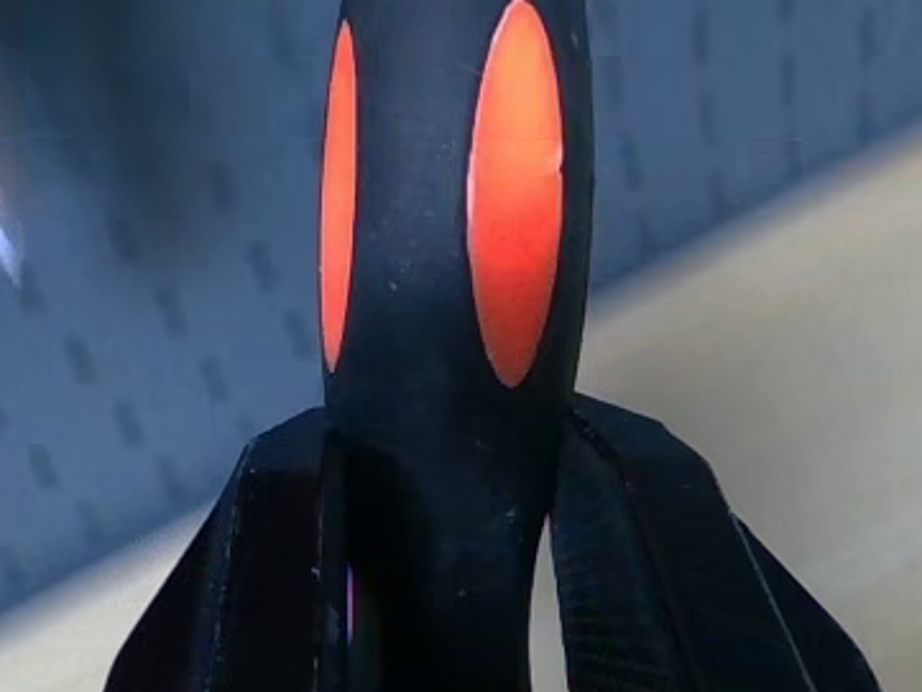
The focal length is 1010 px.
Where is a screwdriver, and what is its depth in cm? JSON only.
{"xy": [458, 118], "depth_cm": 8.4}
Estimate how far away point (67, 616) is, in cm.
29.3
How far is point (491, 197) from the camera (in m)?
0.084
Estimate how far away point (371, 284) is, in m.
0.088
